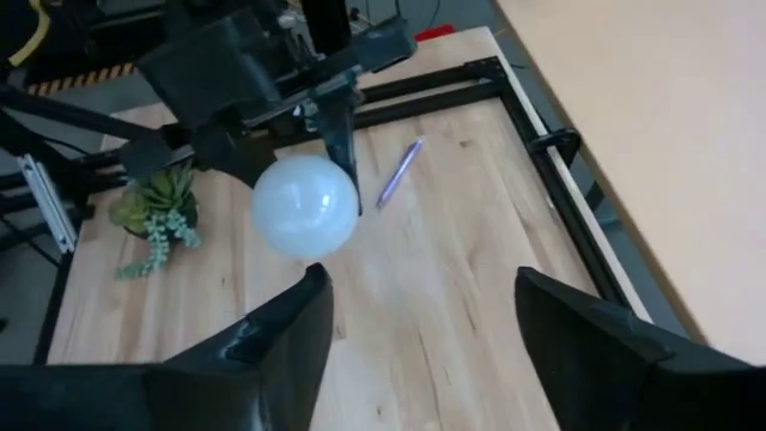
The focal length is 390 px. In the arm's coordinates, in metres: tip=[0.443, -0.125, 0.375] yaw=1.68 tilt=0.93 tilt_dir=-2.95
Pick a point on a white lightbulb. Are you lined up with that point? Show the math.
White lightbulb: pixel (304, 204)
Where the gripper would land if lowered straight down: (433, 418)
Gap right in the picture ≈ -0.061 m
Gap up in the picture ≈ 0.070 m
Picture right, in the arm's axes = (cos(yaw), sin(yaw)) = (cos(1.68), sin(1.68)) = (-0.109, 0.994)
Picture up, in the arm's axes = (-sin(yaw), cos(yaw)) = (-0.994, -0.109)
Move = gap right * picture right + gap up * picture up = -0.061 * (-0.109, 0.994) + 0.070 * (-0.994, -0.109) = (-0.063, -0.068) m
Target = tip + move = (0.443, -0.125) + (-0.063, -0.068) = (0.380, -0.193) m
Distance to move = sqrt((-0.063)^2 + (-0.068)^2) = 0.093 m
Lined up (within 0.02 m)? 0.093 >= 0.02, so no
